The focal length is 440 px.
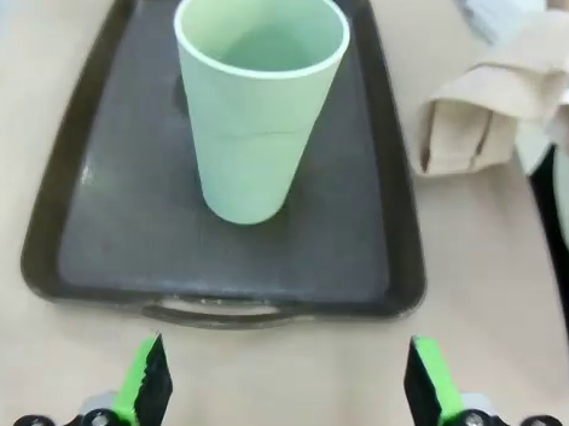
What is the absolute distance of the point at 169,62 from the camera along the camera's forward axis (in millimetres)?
397

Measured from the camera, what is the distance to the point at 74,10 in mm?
434

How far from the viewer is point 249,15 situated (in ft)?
0.78

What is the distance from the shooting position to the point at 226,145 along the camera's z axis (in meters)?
0.23

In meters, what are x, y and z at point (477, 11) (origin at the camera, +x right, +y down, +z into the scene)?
(0.975, -1.022, 1.905)

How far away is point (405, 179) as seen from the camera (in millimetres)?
337

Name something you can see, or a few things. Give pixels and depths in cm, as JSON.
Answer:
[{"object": "green cup", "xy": [261, 92], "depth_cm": 19.2}]

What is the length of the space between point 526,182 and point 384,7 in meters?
0.28

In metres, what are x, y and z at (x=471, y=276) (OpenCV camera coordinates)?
(0.148, 0.050, 0.323)

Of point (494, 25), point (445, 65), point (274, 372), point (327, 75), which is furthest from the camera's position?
point (494, 25)

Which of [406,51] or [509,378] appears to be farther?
[406,51]

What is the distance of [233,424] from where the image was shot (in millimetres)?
252

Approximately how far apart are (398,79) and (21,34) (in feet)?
1.39

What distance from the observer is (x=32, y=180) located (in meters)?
0.32

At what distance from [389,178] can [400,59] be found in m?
0.17

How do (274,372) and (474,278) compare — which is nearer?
(274,372)

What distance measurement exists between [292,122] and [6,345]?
0.810ft

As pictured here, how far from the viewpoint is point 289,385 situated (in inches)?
10.57
